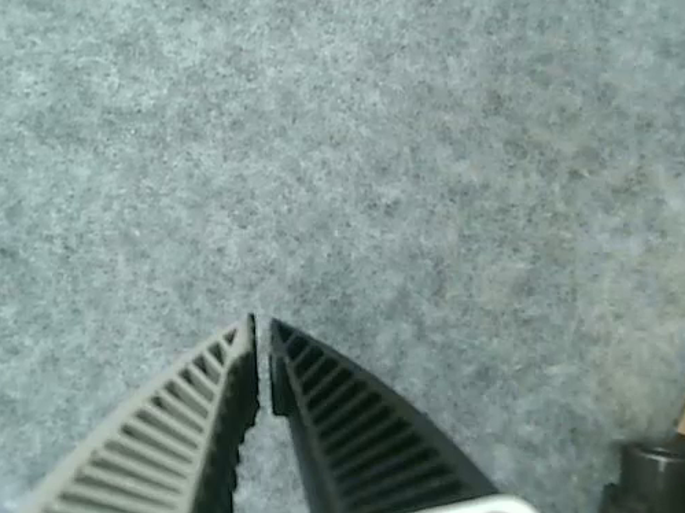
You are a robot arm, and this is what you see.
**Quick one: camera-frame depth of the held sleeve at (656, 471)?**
15.0 centimetres.

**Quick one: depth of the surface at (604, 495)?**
15.7 centimetres.

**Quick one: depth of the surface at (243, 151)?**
15.4 centimetres.

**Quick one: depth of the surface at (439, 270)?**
15.8 centimetres.

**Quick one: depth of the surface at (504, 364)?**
15.9 centimetres.

